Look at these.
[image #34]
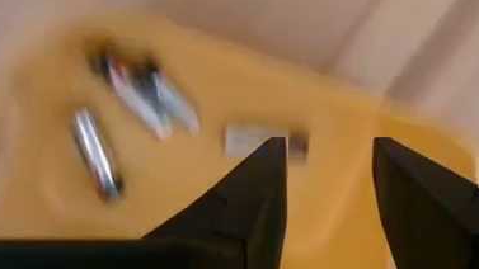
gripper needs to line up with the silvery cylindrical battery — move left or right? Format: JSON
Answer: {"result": "left"}
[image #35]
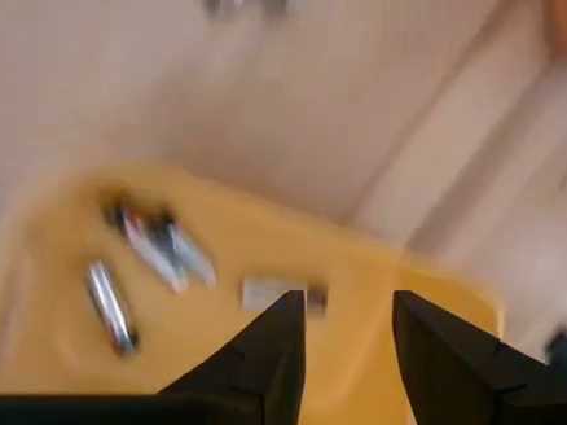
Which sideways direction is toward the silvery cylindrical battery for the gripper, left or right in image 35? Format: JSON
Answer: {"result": "left"}
